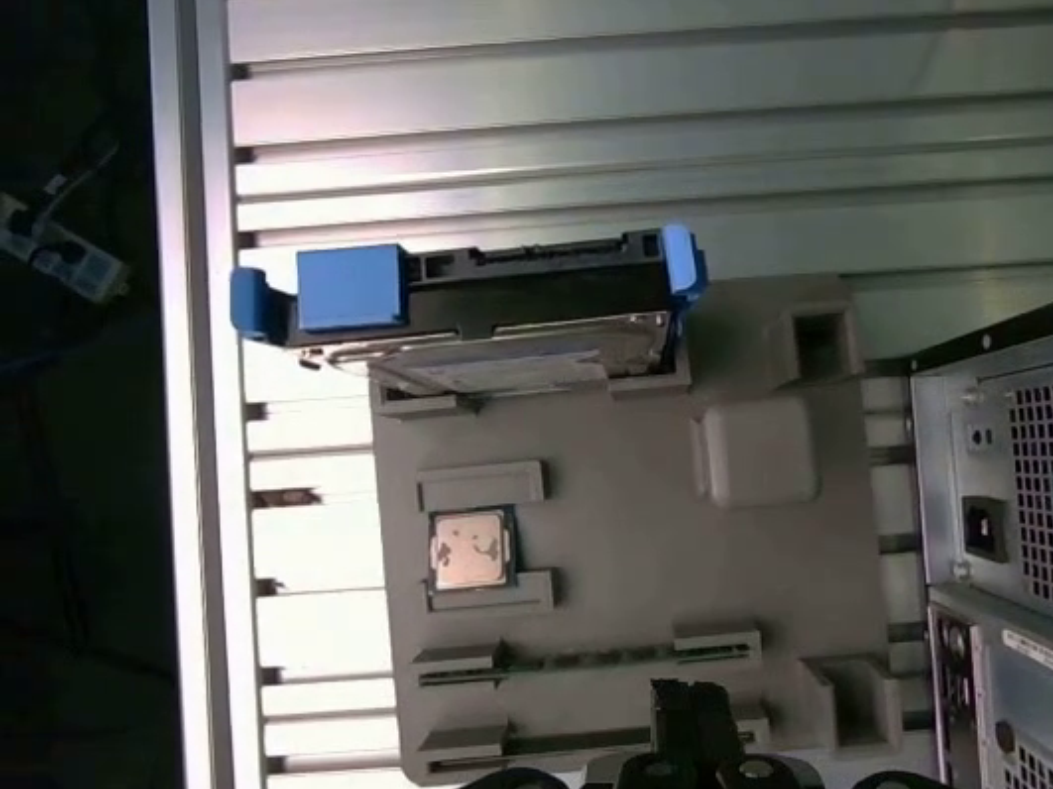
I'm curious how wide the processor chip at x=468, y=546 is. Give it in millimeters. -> Roughly 34 mm.
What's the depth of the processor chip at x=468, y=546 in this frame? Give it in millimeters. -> Roughly 337 mm.
